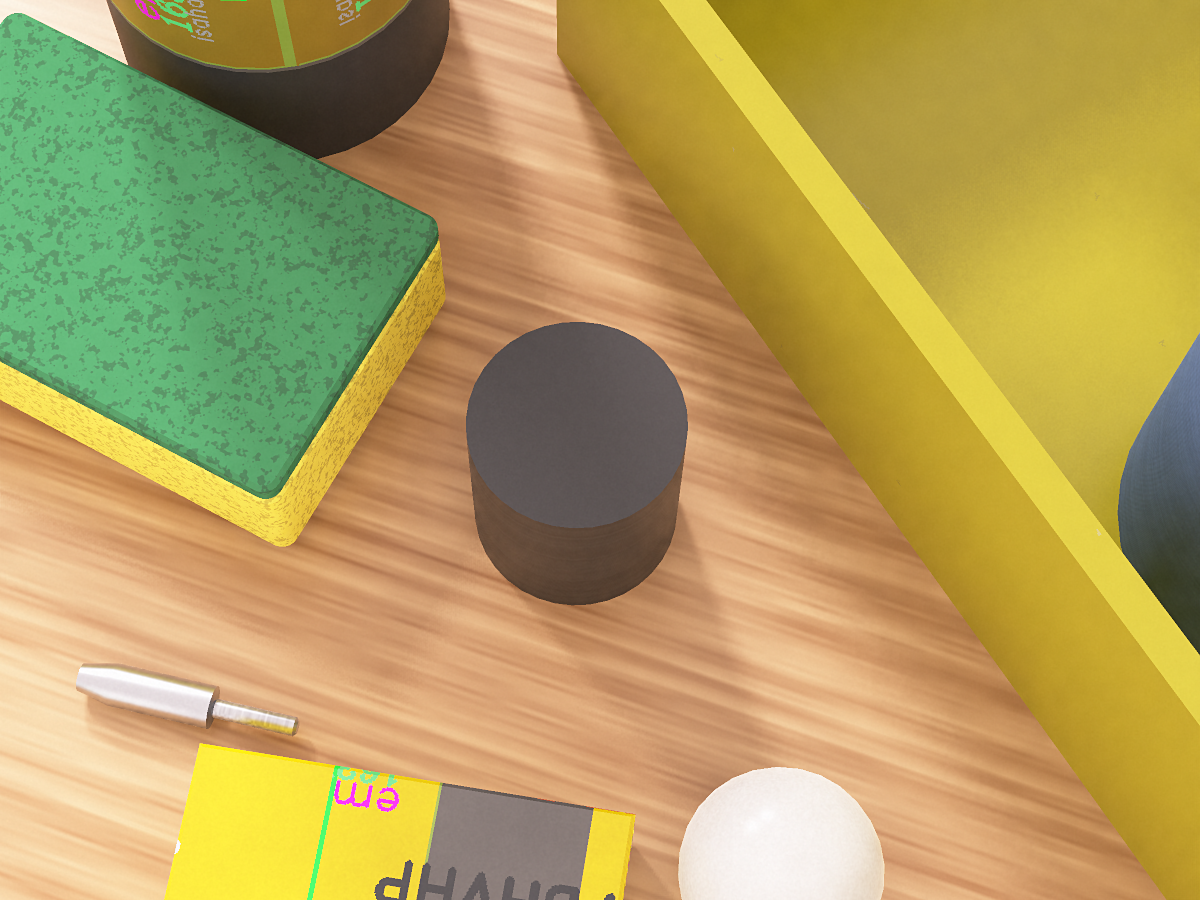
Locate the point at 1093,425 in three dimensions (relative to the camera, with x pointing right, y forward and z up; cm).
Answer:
(10.7, 50.8, 0.5)

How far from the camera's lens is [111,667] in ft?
1.58

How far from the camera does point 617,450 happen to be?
45.5 cm

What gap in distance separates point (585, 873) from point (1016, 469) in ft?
0.37

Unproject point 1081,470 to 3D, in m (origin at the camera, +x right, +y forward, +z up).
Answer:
(0.103, 0.505, -0.004)

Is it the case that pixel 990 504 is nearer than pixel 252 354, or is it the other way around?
pixel 990 504

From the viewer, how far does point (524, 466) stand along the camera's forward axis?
0.45 metres

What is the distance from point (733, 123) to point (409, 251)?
7.3 centimetres

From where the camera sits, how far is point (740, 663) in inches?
19.34

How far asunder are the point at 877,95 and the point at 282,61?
0.451 feet

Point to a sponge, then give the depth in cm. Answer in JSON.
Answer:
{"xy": [194, 285], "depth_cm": 48.1}

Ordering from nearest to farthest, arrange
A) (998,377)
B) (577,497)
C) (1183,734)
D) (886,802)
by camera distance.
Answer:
(1183,734) → (577,497) → (886,802) → (998,377)

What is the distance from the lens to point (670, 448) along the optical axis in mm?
456

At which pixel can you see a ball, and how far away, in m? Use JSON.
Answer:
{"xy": [780, 842], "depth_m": 0.438}

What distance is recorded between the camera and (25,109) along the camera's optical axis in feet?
1.62

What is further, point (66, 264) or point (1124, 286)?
point (1124, 286)

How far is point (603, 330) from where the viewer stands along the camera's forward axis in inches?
18.28

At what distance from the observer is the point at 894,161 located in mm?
531

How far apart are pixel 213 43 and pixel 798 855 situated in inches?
8.00
